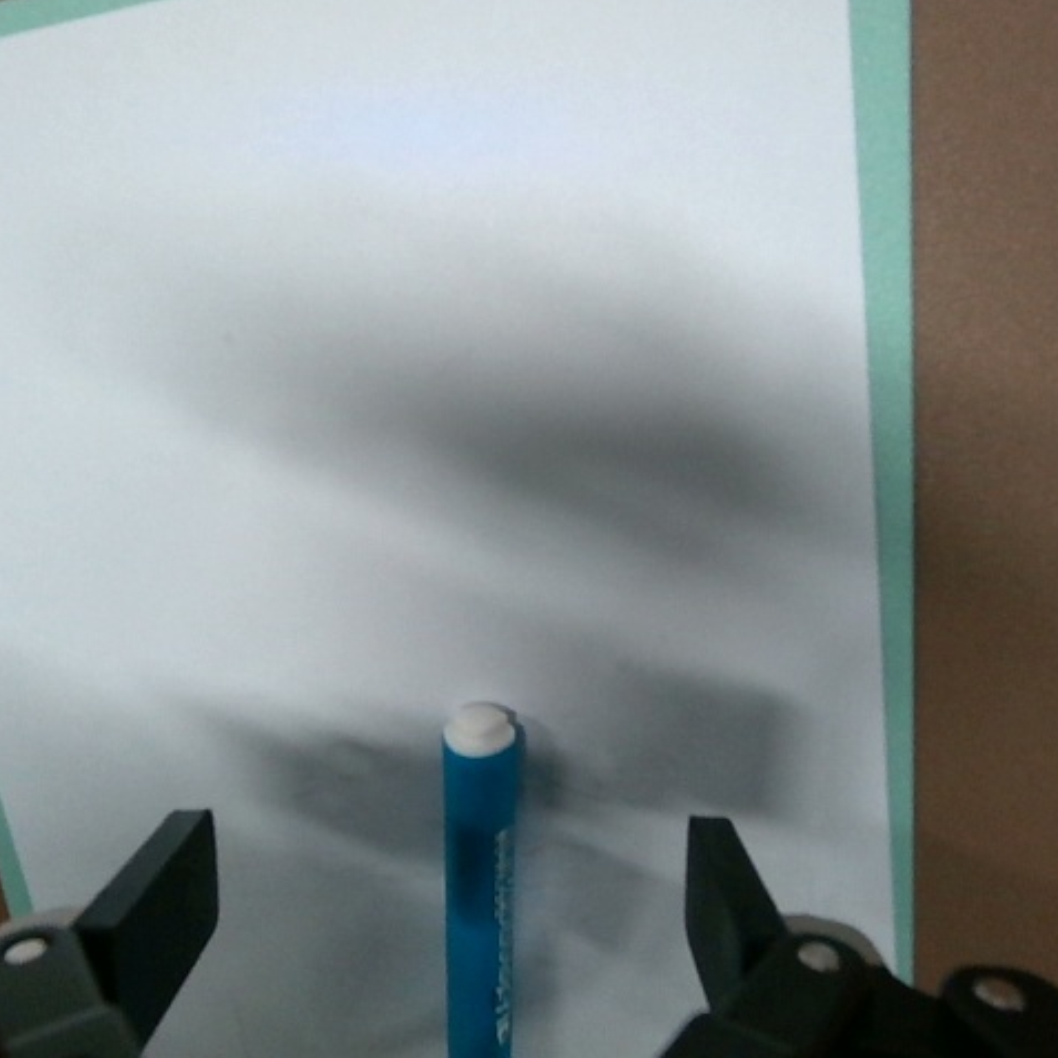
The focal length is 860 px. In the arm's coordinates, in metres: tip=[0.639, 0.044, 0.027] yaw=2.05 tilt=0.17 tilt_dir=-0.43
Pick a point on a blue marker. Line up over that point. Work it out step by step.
Blue marker: pixel (482, 746)
Spot straight below the gripper: (473, 799)
Offset right in the picture ≈ 0.002 m
Offset up in the picture ≈ 0.011 m
Picture right, in the arm's axes = (cos(yaw), sin(yaw)) = (cos(2.05), sin(2.05)) = (-0.461, 0.887)
Picture up, in the arm's axes = (-sin(yaw), cos(yaw)) = (-0.887, -0.461)
Move = offset right · picture right + offset up · picture up = 0.002 · (-0.461, 0.887) + 0.011 · (-0.887, -0.461) = (-0.011, -0.003) m
Goal = tip + move = (0.639, 0.044) + (-0.011, -0.003) = (0.628, 0.041) m
Distance to move = √((-0.011)² + (-0.003)²) = 0.011 m
Lined up before moving (within 0.02 m)? 0.011 < 0.02, so yes
